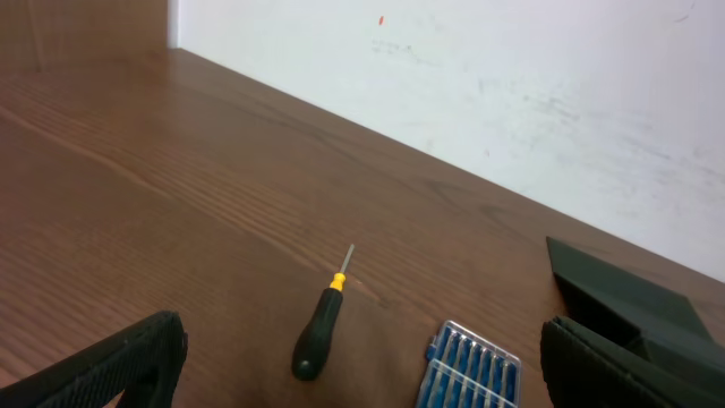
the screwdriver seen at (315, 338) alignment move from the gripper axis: Left 3.5 cm, down 12.6 cm.
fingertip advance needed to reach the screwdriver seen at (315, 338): 12.0 cm.
